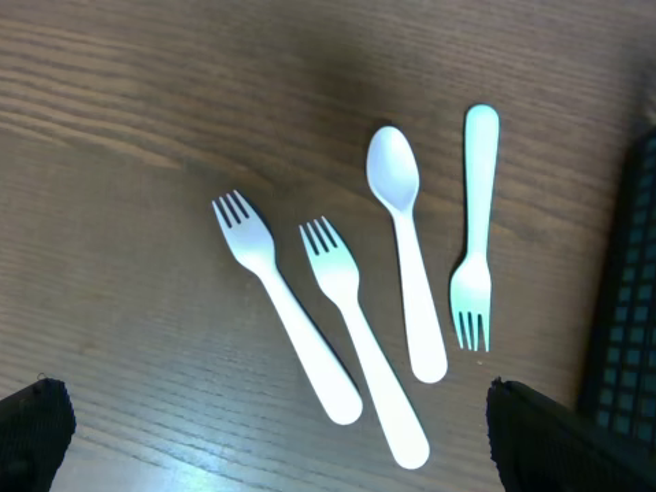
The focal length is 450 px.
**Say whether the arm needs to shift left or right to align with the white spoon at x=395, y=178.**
right

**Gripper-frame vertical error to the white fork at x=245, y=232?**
4.2 cm down

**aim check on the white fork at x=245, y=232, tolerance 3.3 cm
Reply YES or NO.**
NO

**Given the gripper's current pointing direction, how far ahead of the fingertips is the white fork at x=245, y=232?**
18.4 cm

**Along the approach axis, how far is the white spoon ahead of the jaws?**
20.5 cm

